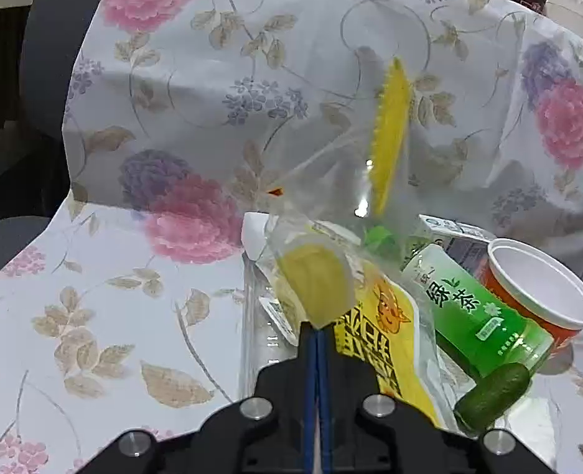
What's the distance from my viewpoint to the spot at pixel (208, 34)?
32.0 cm
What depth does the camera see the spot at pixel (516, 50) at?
33.6 cm
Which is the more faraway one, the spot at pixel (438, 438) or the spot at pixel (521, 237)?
the spot at pixel (521, 237)
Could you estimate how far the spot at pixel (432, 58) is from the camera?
33.3 cm
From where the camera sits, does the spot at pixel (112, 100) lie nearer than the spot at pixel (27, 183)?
yes
